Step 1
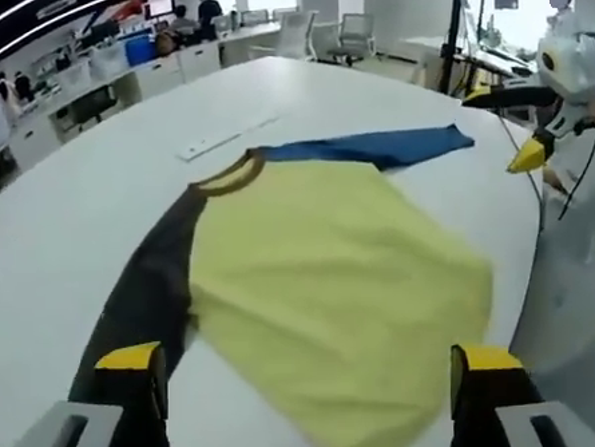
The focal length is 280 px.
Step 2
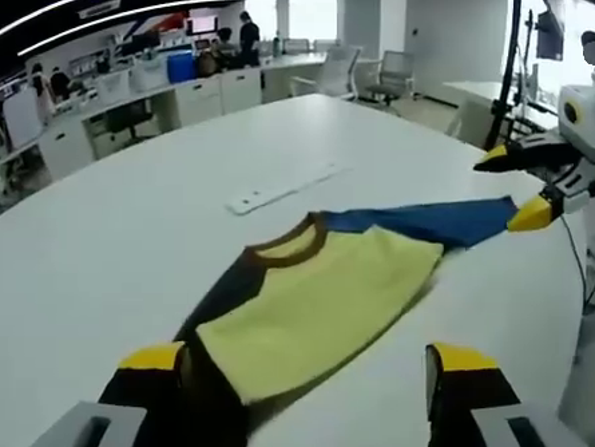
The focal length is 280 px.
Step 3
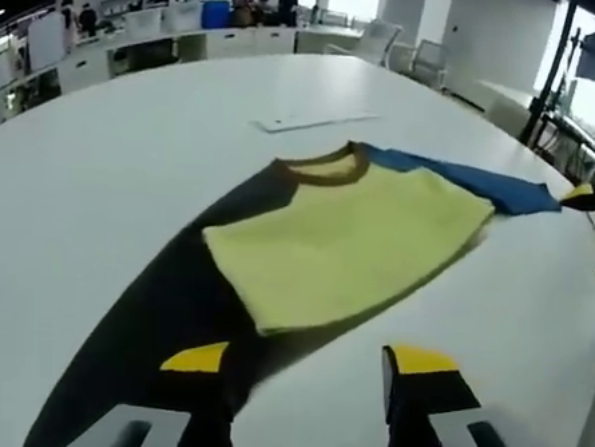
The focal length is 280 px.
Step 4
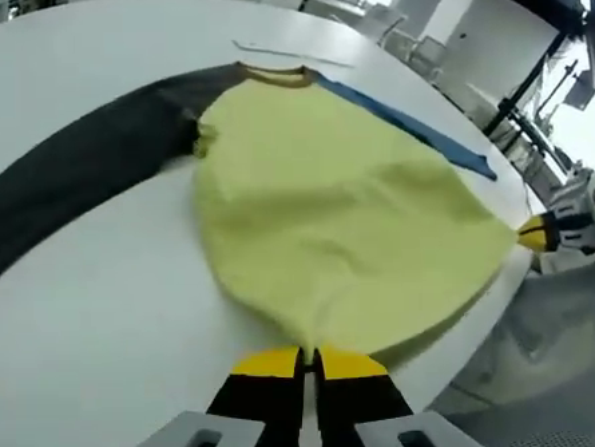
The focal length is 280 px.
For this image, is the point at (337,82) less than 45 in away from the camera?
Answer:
yep
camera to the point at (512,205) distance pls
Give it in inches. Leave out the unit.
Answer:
18.4
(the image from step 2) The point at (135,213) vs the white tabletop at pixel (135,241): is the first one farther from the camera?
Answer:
yep
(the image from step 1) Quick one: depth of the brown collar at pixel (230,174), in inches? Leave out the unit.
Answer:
17.5
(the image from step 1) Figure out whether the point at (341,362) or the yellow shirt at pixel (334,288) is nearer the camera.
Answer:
point at (341,362)
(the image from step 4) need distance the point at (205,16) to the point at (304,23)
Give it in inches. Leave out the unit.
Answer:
15.3
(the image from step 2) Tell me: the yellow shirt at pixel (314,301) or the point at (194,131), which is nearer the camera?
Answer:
yellow shirt at pixel (314,301)
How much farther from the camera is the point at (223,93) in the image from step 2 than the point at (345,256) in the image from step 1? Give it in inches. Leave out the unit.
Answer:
73.4
